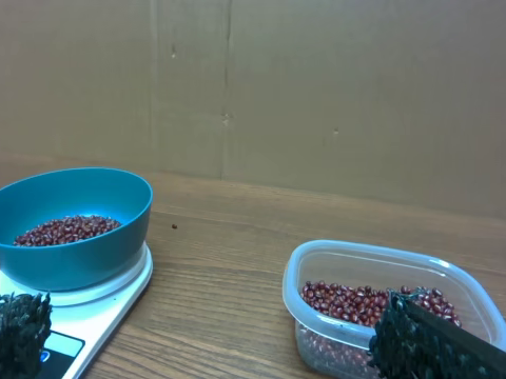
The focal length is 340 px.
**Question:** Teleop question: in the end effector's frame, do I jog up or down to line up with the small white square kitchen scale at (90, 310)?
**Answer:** down

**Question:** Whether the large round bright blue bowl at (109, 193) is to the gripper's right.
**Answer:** no

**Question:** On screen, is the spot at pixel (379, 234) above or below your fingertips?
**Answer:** above

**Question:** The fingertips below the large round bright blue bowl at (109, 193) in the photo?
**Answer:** yes

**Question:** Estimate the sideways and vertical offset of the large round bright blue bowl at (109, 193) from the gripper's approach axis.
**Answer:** left: 133 millimeters / down: 106 millimeters

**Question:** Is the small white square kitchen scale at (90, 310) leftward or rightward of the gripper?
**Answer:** left

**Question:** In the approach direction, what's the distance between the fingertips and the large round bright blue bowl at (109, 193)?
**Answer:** about 299 millimeters

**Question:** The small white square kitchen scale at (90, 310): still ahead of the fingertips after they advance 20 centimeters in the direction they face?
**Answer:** no

